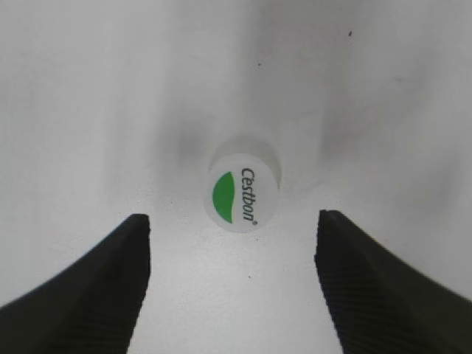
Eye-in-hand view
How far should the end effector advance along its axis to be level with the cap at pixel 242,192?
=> roughly 2.5 centimeters
